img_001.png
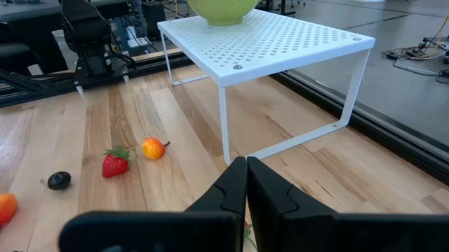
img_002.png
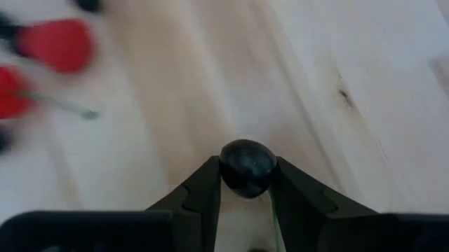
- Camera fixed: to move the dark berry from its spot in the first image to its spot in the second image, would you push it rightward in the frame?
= yes
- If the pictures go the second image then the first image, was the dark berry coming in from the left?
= no
